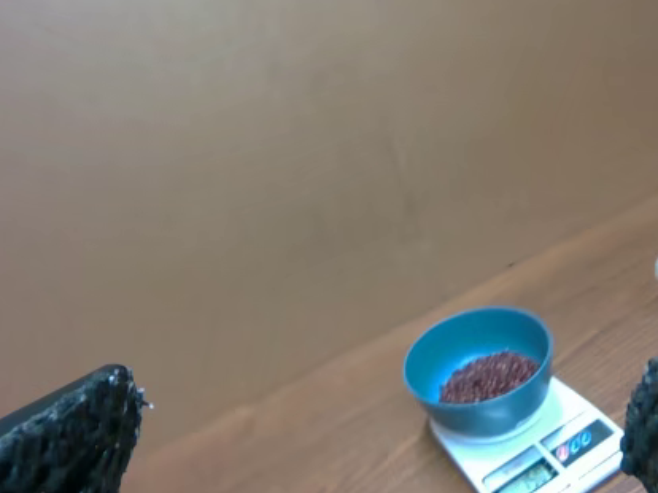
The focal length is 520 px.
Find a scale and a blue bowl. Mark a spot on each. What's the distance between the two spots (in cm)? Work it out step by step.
Scale: pixel (555, 457), depth: about 51.6 cm
Blue bowl: pixel (485, 331), depth: about 64.6 cm
Difference in the image plane: about 10.7 cm
Depth difference = 64.6 - 51.6 = 13.0 cm
Total distance = sqrt(difference in the image plane^2 + depth difference^2) = sqrt(10.7^2 + 13.0^2) = 16.8 cm
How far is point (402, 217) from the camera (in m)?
0.856
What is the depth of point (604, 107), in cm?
94.7
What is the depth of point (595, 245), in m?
0.909
